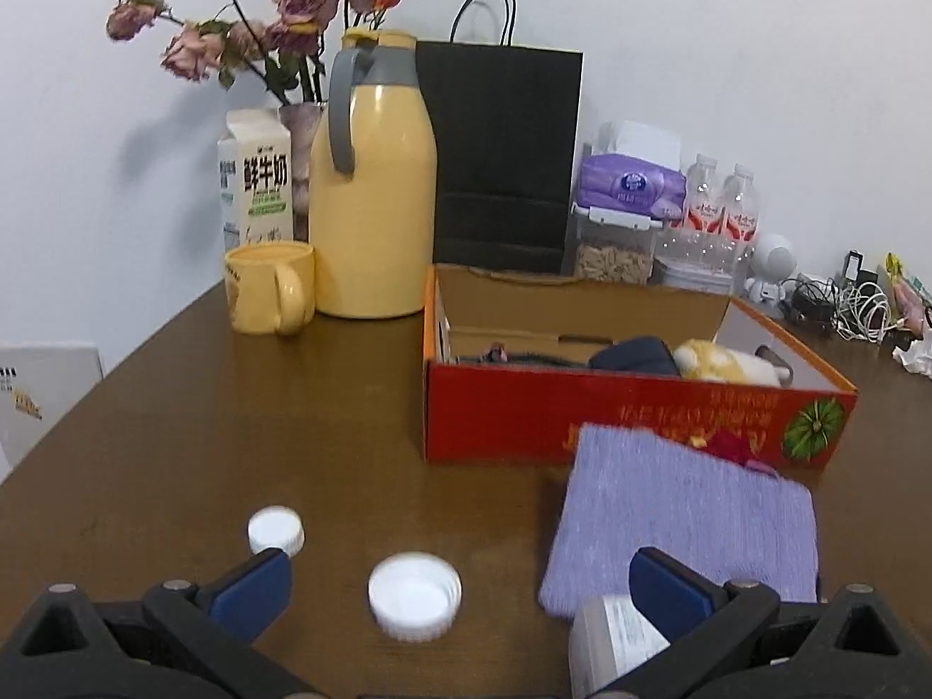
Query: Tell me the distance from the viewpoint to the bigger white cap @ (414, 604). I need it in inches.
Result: Approx. 8 inches.
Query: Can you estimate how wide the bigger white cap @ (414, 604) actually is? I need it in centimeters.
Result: Approx. 4 centimeters.
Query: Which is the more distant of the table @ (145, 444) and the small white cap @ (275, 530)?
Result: The table.
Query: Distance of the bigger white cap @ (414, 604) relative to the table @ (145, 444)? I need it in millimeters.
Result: Approx. 242 millimeters.
